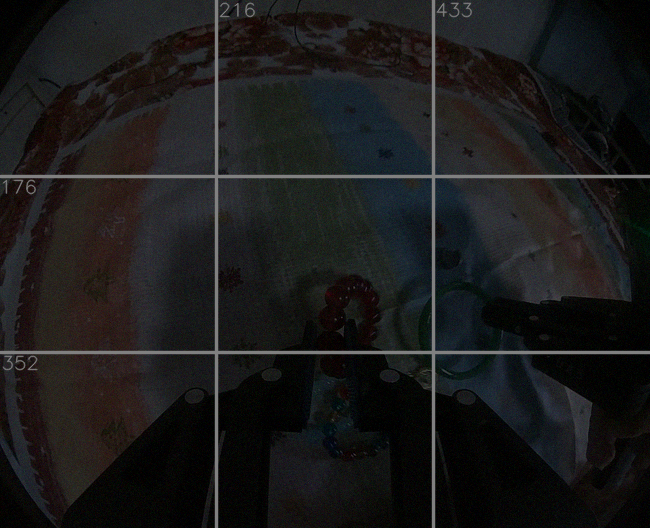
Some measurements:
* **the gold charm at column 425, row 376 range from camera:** 7 inches
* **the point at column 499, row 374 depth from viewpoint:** 7 inches
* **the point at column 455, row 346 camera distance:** 7 inches
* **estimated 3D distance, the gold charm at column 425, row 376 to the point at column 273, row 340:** 5 inches
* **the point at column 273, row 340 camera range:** 7 inches
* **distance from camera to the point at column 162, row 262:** 7 inches
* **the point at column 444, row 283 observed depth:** 8 inches
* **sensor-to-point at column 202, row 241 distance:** 8 inches
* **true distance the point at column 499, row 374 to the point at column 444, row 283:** 4 inches
